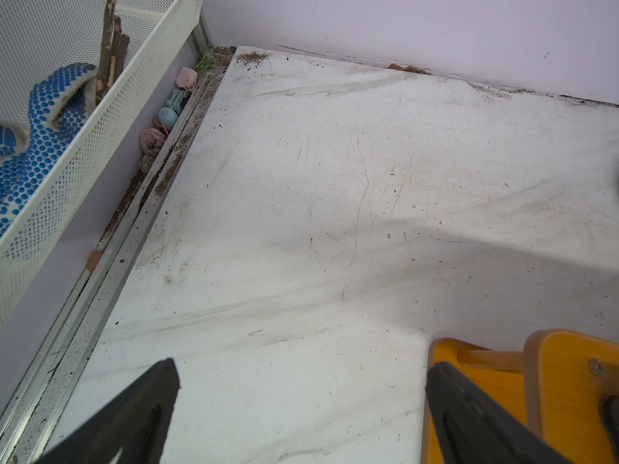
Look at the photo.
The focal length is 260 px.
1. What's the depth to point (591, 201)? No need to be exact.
Its depth is about 0.34 m.
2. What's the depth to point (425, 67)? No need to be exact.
Its depth is about 0.43 m.
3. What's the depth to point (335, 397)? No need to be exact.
Its depth is about 0.26 m.
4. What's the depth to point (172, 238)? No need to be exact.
Its depth is about 0.33 m.
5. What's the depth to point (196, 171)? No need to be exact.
Its depth is about 0.37 m.
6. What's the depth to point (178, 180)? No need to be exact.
Its depth is about 0.36 m.
